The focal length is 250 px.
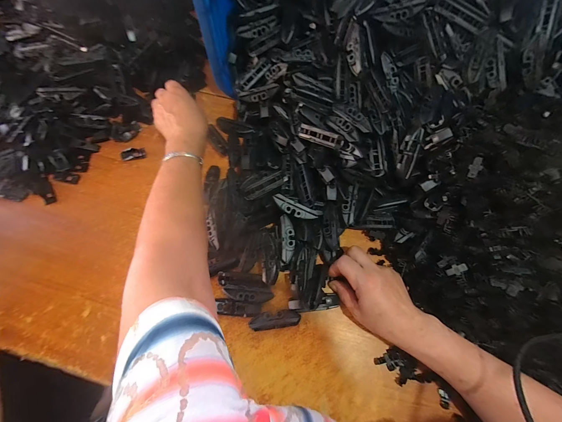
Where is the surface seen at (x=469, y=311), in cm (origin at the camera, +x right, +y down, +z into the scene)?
(24.8, 13.1, 32.5)

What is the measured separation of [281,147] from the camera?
1.309 ft

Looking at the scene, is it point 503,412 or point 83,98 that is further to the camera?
point 83,98

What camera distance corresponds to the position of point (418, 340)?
285 mm

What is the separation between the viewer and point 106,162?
445 millimetres

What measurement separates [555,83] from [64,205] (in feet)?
2.58

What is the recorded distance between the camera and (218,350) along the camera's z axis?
192mm

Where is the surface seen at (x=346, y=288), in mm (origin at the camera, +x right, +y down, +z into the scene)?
(91, 108, 346)

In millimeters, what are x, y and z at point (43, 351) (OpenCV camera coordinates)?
(-324, 191, 337)

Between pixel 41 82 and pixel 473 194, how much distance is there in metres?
0.73

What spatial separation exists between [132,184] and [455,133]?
0.51m

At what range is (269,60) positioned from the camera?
0.43 m

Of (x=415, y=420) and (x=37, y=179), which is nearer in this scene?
(x=415, y=420)

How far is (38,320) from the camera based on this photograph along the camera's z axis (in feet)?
1.16

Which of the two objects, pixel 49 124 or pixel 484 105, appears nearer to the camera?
pixel 484 105

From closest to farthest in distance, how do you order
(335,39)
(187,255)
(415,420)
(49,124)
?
1. (187,255)
2. (415,420)
3. (335,39)
4. (49,124)

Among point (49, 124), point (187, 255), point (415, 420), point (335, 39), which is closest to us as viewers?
point (187, 255)

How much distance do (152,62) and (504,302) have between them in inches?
26.54

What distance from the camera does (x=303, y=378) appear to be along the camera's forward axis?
0.33 meters

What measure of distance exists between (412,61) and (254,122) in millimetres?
271

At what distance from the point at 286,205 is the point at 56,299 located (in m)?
0.36

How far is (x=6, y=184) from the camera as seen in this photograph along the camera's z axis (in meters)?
0.41

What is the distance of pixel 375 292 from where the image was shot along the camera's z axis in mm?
302
